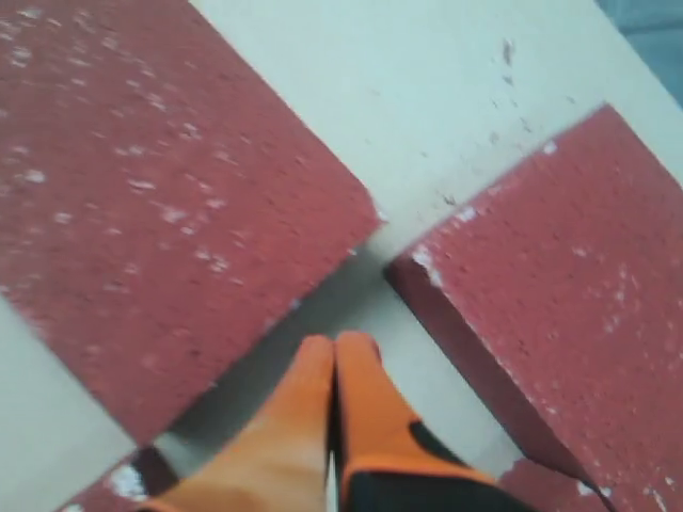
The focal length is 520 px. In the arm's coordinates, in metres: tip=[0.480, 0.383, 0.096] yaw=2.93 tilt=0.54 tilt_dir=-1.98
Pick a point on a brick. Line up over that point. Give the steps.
Brick: pixel (546, 288)
Where the gripper would land: (313, 356)
Gap right in the image ≈ 0.092 m
Gap up in the image ≈ 0.027 m
Image right, in the arm's axes = (cos(yaw), sin(yaw)) = (cos(2.93), sin(2.93)) = (-0.978, 0.210)
Image up, in the arm's axes = (-sin(yaw), cos(yaw)) = (-0.210, -0.978)
Move = gap right × image right + gap up × image up = 0.092 × (-0.978, 0.210) + 0.027 × (-0.210, -0.978) = (-0.096, -0.007) m
Goal = tip + move = (0.480, 0.383) + (-0.096, -0.007) = (0.384, 0.376) m
Length of the move = √((-0.096)² + (-0.007)²) = 0.096 m
Lined up to begin with (within 0.02 m)? 0.096 ≥ 0.02, so no
